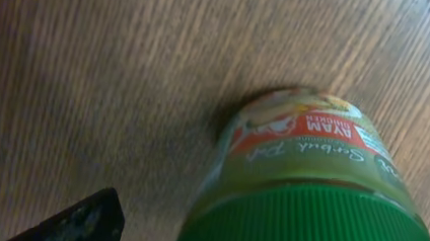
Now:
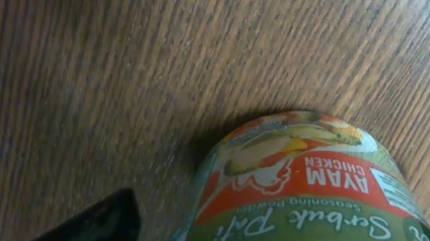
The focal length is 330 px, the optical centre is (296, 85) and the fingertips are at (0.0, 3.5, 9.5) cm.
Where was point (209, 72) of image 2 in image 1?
[231, 57]
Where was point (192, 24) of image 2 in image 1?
[220, 19]
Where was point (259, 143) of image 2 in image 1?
[271, 107]
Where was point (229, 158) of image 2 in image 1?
[249, 118]
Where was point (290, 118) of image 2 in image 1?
[295, 92]
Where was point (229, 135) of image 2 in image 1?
[247, 105]
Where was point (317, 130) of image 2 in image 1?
[316, 99]
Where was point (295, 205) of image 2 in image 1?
[299, 140]
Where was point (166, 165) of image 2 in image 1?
[194, 131]
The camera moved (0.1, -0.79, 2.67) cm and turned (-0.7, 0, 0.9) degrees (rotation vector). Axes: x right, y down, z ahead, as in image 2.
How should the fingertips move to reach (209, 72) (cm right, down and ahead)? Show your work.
In image 1: (231, 57)
Lens distortion: small
With the camera's turn undone = (231, 57) rotated by (0.7, 0, -0.9) degrees = (230, 54)
Parallax in x = 230 − 209 = 21 px
Pixels from centre = 230 − 296 = -66 px
Depth = (focal length × move right − pixels from centre × move ahead) / parallax = (330 × 0.1 − (-66) × 2.67) / 21 = (33 − (-176.22)) / 21 = 209.22 / 21 = 10.0 cm
Right of the camera = (x − centre x) × depth / focal length = (209 − 296) × 10.0 / 330 = -2.6 cm
Down from the camera = (y − centre y) × depth / focal length = (72 − 85) × 10.0 / 330 = -0.4 cm
From the fingertips = (right, down, depth) − fingertips = (-2.6, -0.4, 10.0) − (0.0, 3.5, 9.5) = (-2.6, -3.9, 0.5) cm
Is that point where the fingertips would close? no
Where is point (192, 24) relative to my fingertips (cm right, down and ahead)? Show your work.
In image 1: (220, 19)
Lens distortion: small
With the camera's turn undone = (220, 19) rotated by (0.7, 0, -0.9) degrees = (219, 16)
Parallax in x = 219 − 192 = 27 px
Pixels from centre = 219 − 296 = -77 px
Depth = (focal length × move right − pixels from centre × move ahead) / parallax = (330 × 0.1 − (-77) × 2.67) / 27 = (33 − (-205.59)) / 27 = 238.59 / 27 = 8.8 cm
Right of the camera = (x − centre x) × depth / focal length = (192 − 296) × 8.8 / 330 = -2.8 cm
Down from the camera = (y − centre y) × depth / focal length = (24 − 85) × 8.8 / 330 = -1.6 cm
From the fingertips = (right, down, depth) − fingertips = (-2.8, -1.6, 8.8) − (0.0, 3.5, 9.5) = (-2.8, -5.1, -0.7) cm
Is that point where the fingertips would close? no
